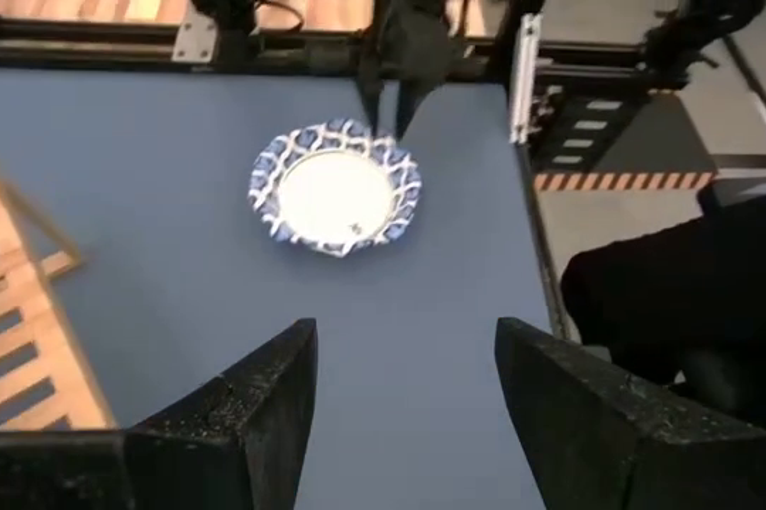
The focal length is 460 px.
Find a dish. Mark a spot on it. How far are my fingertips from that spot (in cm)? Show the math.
Where the fingertips would meet: pixel (408, 338), depth ≈ 11.0 cm
Dish: pixel (335, 189), depth ≈ 53.9 cm
Forward = object depth - fingertip depth = 53.9 - 11.0 = 42.9 cm
Right of the fingertips ≈ -4.5 cm
Down from the fingertips ≈ -10.1 cm
Straight-line distance = √(forward² + right² + down²) = √(42.9² + (-4.5)² + (-10.1)²) = 44.3 cm
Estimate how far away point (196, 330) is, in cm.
46.3
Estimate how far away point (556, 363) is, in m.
0.080
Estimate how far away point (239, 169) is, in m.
0.566
